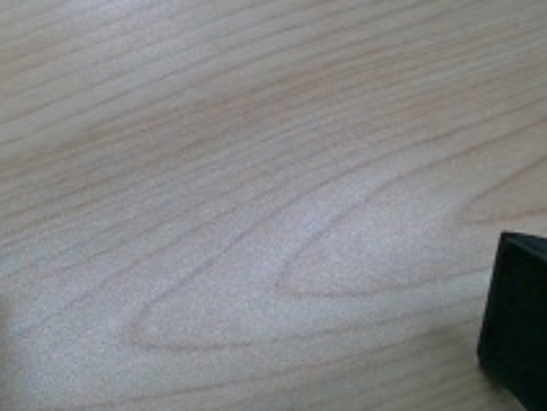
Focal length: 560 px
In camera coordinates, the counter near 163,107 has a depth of 12 centimeters.
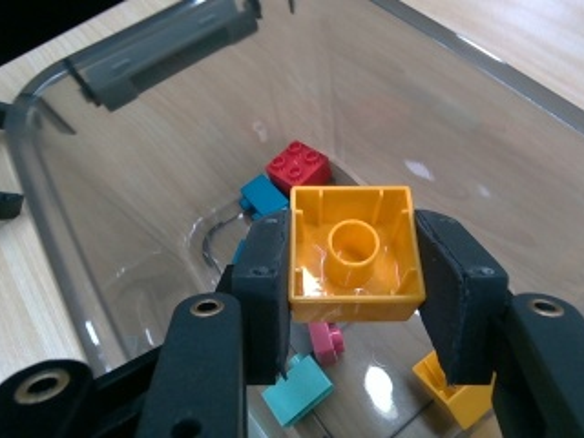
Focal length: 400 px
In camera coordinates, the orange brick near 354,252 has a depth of 11 centimeters.
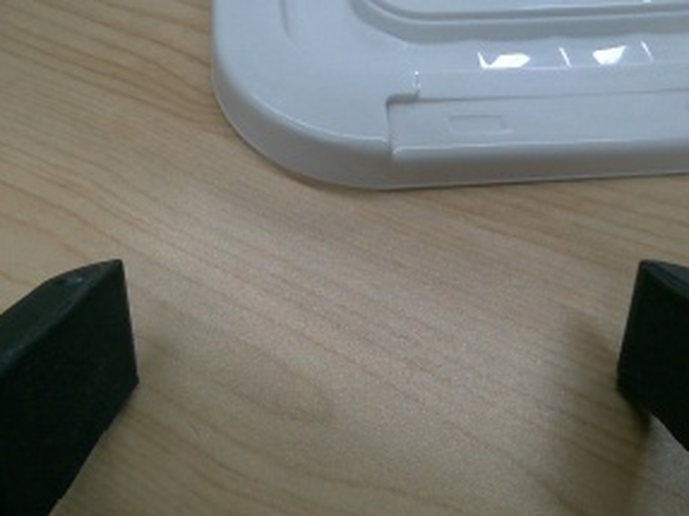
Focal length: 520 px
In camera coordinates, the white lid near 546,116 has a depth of 11 centimeters.
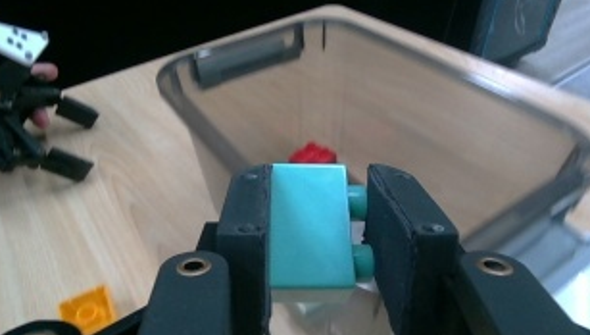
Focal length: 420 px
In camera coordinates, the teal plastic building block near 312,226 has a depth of 10 centimeters.
